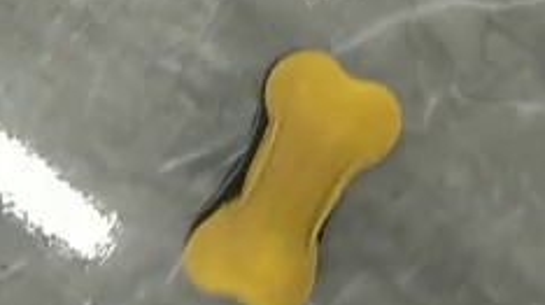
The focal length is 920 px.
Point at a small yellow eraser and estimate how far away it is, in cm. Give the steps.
Location: (334, 122)
Edges: (236, 299), (349, 74)
Size in pixels = sqrt((349 - 236)^2 + (299 - 74)^2) = 252 px
Physical size: about 7.0 cm
Depth = focal length * physical size / size in pixels = 920 * 7.0 / 252 = 25.6 cm
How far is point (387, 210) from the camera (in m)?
0.275
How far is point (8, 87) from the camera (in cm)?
25.6
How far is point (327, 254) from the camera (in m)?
0.278
